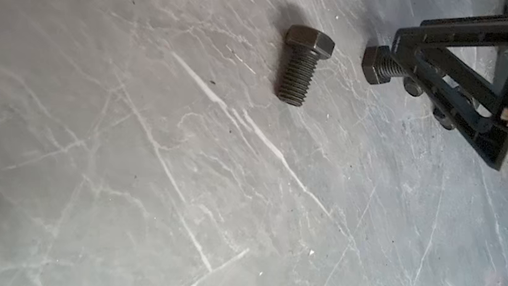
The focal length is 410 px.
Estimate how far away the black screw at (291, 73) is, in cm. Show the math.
Physical size ≈ 3.5 cm
Edges: (278, 98), (316, 30)
Size in the image = √((316 - 278)² + (98 - 30)²) = 78 px
Depth = focal length · physical size / size in the image = 410 · 3.5 / 78 = 18.4 cm
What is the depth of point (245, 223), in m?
0.191
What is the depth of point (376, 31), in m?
0.262
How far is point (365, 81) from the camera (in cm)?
25.6
